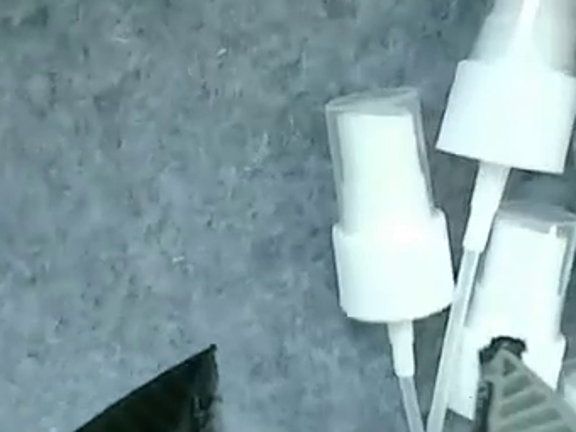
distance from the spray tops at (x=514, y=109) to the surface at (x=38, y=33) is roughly 4 inches
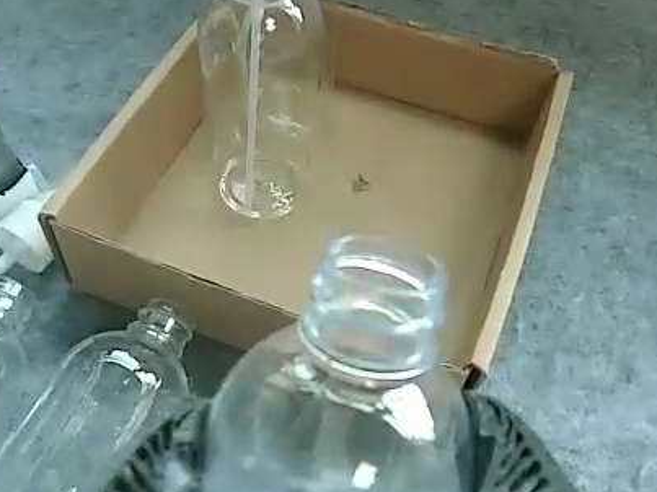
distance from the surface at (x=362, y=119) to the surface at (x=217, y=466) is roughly 10 inches
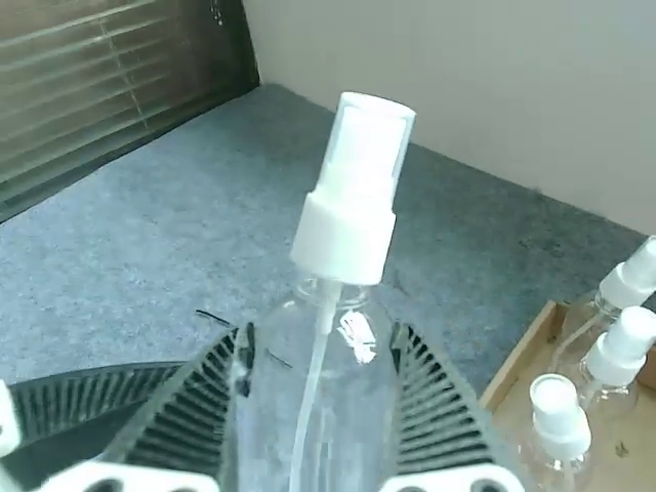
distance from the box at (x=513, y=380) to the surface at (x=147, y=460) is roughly 12 inches
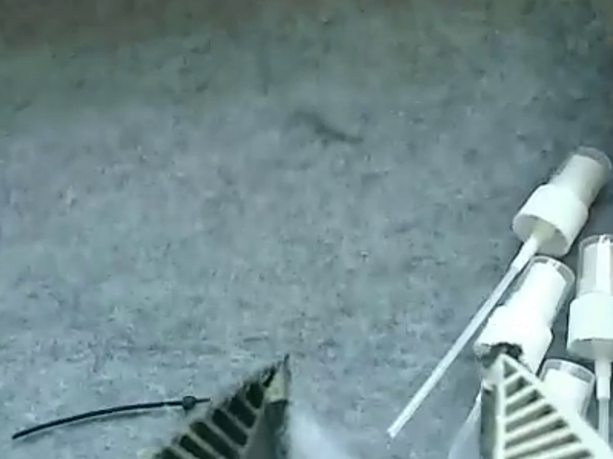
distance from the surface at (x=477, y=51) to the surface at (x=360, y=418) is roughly 7 inches
